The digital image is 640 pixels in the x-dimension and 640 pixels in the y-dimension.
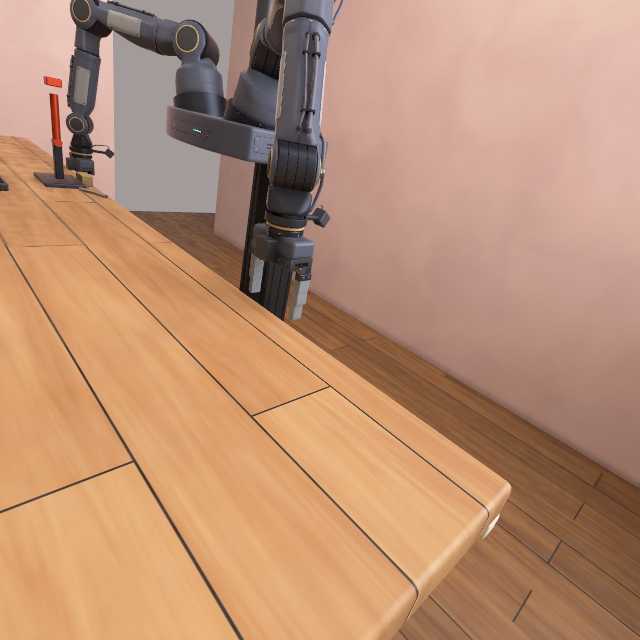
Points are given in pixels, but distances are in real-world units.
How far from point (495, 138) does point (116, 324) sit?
1806 mm

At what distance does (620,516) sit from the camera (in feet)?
4.698

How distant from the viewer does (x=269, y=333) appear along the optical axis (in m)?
0.602

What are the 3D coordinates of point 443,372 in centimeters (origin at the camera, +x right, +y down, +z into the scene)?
(65.2, 27.7, 213.0)

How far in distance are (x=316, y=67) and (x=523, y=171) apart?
1.443m

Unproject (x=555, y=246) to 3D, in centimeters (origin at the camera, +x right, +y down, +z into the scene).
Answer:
(97.6, -30.5, 167.2)

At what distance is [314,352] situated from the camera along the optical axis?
57.8 centimetres

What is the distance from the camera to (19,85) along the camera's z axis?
6.402 ft

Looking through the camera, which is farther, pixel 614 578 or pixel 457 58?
pixel 457 58

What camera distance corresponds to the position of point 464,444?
1621 millimetres

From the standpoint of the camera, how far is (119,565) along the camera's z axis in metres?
0.269

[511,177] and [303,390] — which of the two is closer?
[303,390]

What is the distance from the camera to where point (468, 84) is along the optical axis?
1.821 meters

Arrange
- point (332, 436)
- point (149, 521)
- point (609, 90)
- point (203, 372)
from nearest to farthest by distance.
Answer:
point (149, 521), point (332, 436), point (203, 372), point (609, 90)

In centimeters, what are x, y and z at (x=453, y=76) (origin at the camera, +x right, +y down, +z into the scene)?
(61.7, -112.5, 186.4)

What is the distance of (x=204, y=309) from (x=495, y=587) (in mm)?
1092

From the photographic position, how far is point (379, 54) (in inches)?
83.59

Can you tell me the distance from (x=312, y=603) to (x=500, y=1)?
2199mm

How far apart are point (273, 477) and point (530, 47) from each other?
198.0 cm

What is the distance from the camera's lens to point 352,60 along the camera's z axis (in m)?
2.251

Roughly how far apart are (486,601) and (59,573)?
114.9 cm

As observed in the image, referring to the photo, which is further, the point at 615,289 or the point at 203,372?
the point at 615,289

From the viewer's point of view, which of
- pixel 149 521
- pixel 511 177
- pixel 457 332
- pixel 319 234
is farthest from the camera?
pixel 319 234
